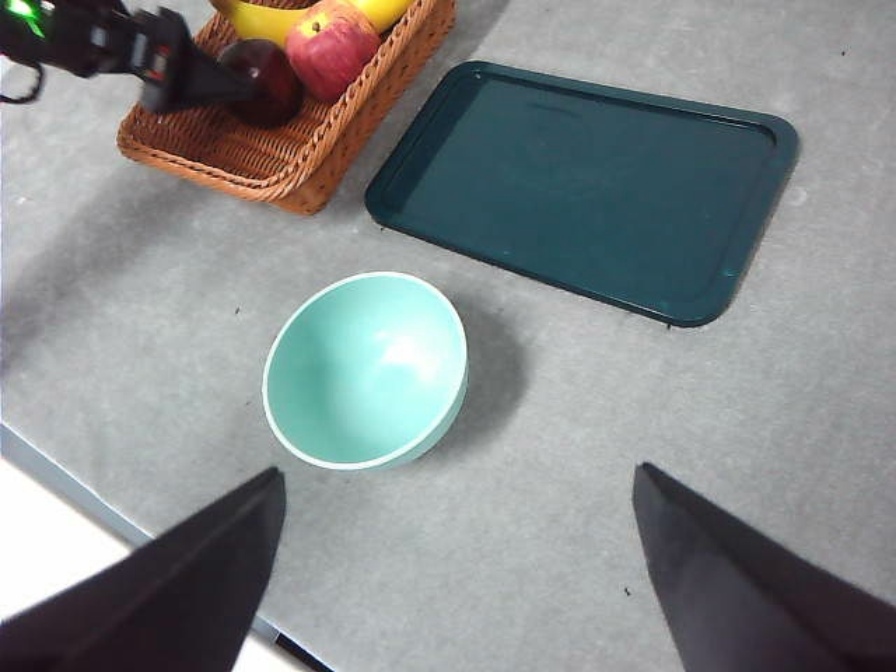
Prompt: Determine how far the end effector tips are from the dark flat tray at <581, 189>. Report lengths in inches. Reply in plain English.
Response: Straight-line range from the fingertips to the dark flat tray at <581, 189>: 13.6 inches.

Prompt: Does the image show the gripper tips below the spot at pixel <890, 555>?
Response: No.

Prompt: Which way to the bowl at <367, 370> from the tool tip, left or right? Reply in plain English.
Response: Aligning the TCP with the bowl at <367, 370> requires a shift to the left.

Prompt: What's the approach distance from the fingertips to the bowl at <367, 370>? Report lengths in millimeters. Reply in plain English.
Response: Counting only the direction the gripper points, the bowl at <367, 370> is ahead of the jaw tips by 269 millimeters.

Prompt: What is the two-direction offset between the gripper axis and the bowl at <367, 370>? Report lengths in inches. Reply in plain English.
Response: To center the bowl at <367, 370> on the tool axis, the gripper moves 2.4 inches to the left and 3.9 inches down.

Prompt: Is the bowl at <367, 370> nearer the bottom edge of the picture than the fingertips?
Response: No.

